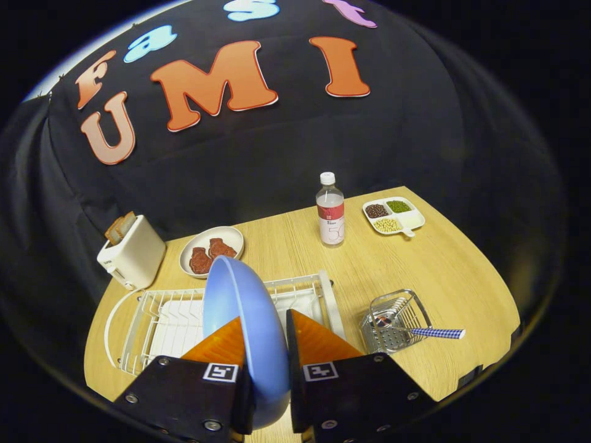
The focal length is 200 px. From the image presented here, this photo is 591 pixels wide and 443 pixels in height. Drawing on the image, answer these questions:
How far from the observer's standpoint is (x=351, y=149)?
0.60m

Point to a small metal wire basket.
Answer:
[393, 320]

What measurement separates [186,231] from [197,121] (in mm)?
466

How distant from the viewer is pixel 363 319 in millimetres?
279

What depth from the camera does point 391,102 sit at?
501mm

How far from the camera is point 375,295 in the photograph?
344 millimetres

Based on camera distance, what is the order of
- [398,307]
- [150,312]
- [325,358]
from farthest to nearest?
[150,312] > [398,307] > [325,358]

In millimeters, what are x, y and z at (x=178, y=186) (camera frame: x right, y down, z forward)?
(-384, -141, 584)

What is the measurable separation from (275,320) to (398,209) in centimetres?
53.1

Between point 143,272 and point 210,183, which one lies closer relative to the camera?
point 143,272

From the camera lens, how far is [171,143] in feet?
1.61

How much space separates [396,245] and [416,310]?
0.19 meters

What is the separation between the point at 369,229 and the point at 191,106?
2.095 feet

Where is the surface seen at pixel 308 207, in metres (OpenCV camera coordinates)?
(0.043, -0.051, 0.641)

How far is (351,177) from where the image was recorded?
0.66 metres

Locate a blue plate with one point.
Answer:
[239, 307]

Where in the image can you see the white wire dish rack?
[165, 320]

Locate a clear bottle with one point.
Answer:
[331, 212]

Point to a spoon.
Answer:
[424, 332]

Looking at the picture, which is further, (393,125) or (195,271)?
(393,125)

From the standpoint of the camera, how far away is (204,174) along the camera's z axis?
0.58m

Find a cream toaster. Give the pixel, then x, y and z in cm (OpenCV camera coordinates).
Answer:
(134, 253), at (-40.1, 9.0, 38.2)

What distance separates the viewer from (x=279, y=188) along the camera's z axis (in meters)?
0.65
